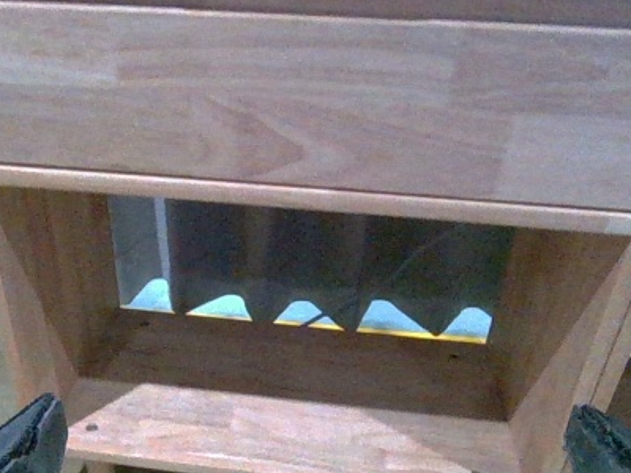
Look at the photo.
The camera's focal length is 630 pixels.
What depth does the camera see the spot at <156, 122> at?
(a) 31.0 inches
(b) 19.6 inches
b
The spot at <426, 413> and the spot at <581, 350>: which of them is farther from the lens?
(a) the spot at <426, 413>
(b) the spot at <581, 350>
a
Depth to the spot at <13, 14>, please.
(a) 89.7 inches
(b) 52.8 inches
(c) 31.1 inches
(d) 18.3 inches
d
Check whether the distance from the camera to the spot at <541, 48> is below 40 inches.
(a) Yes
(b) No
a
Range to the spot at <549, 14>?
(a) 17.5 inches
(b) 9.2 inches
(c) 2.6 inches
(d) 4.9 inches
a
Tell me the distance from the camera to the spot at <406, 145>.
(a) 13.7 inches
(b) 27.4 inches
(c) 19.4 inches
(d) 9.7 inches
c
